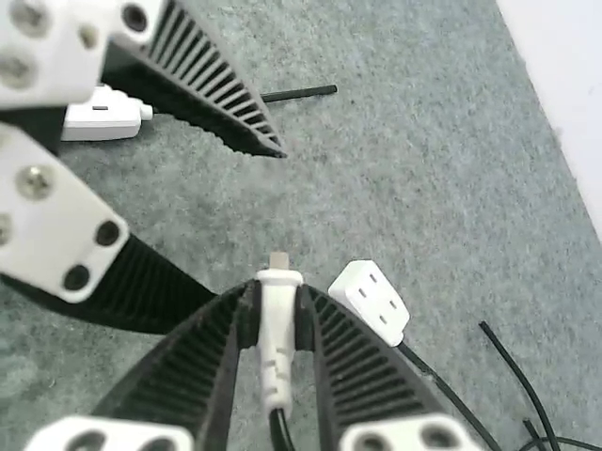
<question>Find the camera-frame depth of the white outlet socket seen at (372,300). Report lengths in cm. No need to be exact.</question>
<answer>The depth is 25 centimetres.</answer>
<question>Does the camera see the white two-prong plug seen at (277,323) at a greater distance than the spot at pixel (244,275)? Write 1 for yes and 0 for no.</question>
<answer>0</answer>
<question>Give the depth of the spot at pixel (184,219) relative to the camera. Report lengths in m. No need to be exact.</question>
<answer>It's 0.23 metres away.</answer>
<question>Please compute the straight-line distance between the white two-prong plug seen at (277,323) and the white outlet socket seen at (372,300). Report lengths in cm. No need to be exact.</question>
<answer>Around 14 centimetres.</answer>
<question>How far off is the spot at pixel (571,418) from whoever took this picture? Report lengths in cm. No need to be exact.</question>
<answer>About 34 centimetres from the camera.</answer>
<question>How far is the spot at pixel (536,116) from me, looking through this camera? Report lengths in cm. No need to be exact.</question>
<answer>I'd say 41 centimetres.</answer>
